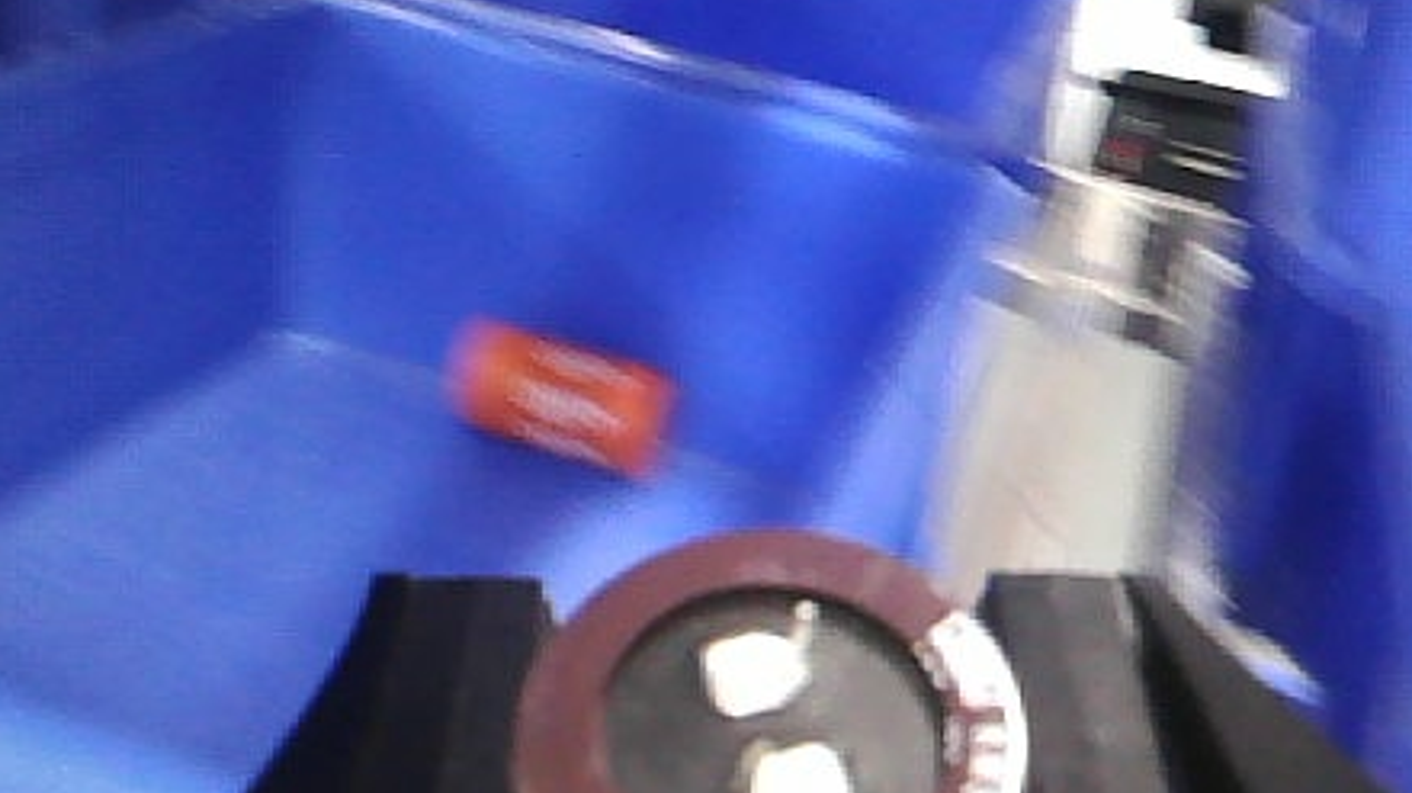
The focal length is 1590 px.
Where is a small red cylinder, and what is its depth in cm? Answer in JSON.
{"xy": [563, 399], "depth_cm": 61.5}
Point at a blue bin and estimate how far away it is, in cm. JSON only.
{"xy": [152, 473], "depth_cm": 56.8}
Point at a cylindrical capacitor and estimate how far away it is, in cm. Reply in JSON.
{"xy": [768, 778], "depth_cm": 8.3}
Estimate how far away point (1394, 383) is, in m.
0.485
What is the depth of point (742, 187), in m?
0.619
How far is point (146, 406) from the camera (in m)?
0.591
